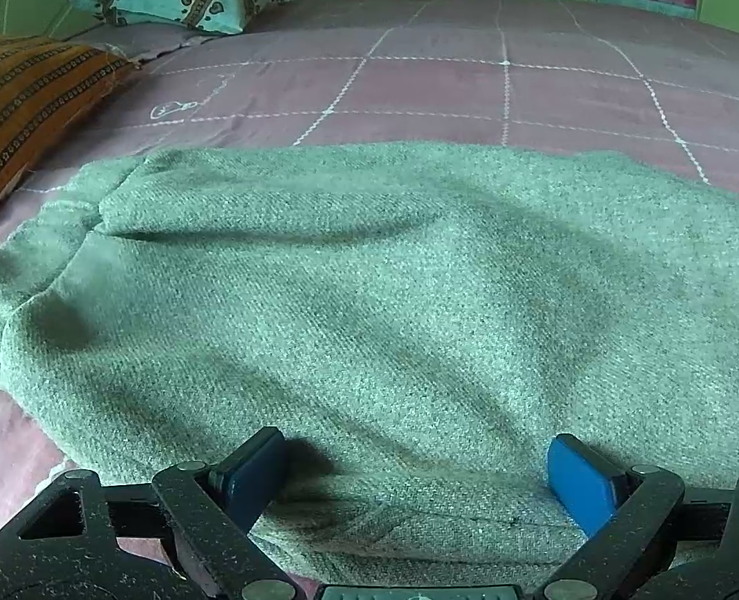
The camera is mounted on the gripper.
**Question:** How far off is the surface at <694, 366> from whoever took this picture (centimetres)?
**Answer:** About 15.3 centimetres.

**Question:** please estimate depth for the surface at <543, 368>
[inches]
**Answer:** About 6.1 inches.

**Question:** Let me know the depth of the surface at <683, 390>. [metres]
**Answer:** About 0.146 metres.

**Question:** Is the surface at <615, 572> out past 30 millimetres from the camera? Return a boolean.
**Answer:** True

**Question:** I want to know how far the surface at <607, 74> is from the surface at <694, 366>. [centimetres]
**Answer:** About 43.1 centimetres.

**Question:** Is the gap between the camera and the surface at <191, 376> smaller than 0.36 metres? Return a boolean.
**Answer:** True

